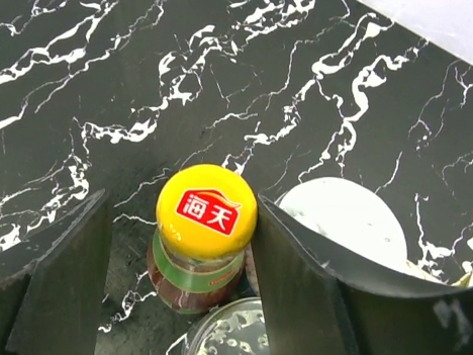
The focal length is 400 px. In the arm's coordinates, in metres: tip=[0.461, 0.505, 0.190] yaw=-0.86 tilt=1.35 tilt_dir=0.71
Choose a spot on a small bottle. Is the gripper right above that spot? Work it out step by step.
Small bottle: pixel (207, 206)
Spot straight below the gripper: (176, 204)
Offset right in the picture ≈ 0.010 m
Offset up in the picture ≈ -0.008 m
Picture right, in the arm's axes = (cos(yaw), sin(yaw)) = (cos(-0.86), sin(-0.86)) = (0.652, -0.758)
Picture up, in the arm's axes = (-sin(yaw), cos(yaw)) = (0.758, 0.652)
Move = offset right × picture right + offset up × picture up = 0.010 × (0.652, -0.758) + (-0.008) × (0.758, 0.652) = (0.000, -0.013) m
New position = tip + move = (0.461, 0.505) + (0.000, -0.013) = (0.461, 0.492) m
Distance to move = √(0.000² + (-0.013)²) = 0.013 m
Lined up (within 0.02 m)? 0.013 < 0.02, so yes
